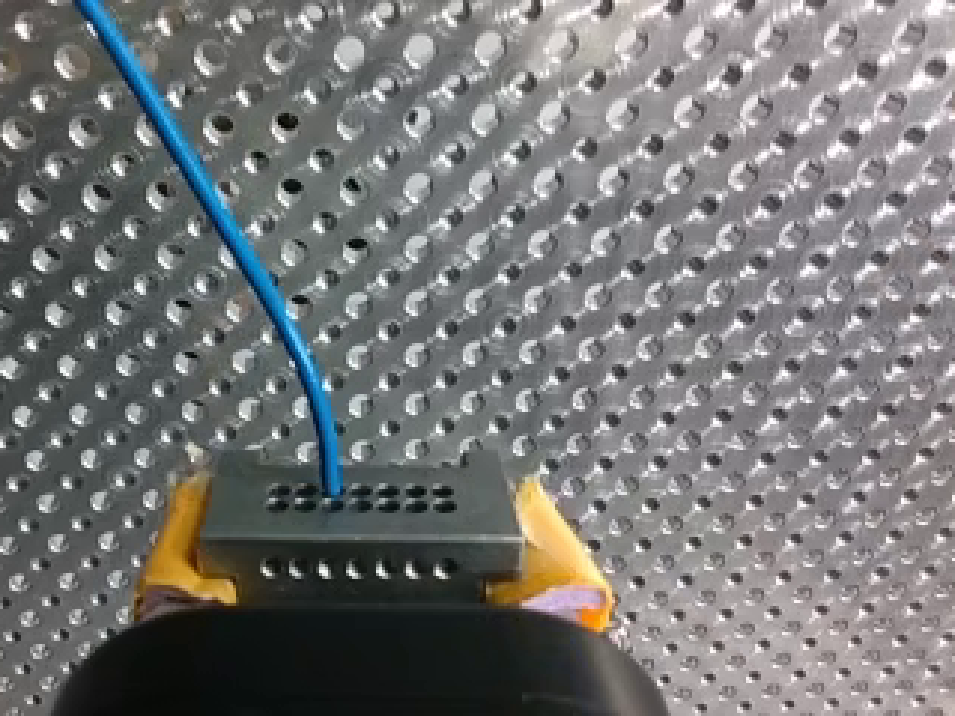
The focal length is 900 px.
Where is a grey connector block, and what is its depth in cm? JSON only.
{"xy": [410, 541], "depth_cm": 11.1}
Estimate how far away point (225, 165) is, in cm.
27.6
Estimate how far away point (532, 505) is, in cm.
12.4
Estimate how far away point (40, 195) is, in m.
0.282
